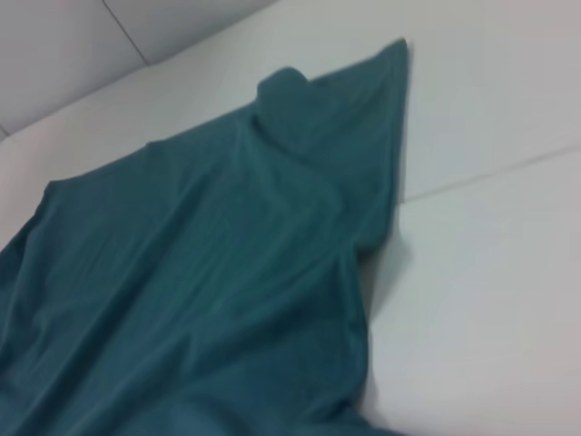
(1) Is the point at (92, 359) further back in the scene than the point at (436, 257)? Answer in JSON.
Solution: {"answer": true}
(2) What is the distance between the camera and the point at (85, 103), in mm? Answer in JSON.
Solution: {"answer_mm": 1031}
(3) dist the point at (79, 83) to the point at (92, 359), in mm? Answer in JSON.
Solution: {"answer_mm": 753}
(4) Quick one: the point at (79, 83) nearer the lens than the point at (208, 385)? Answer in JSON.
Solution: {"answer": false}
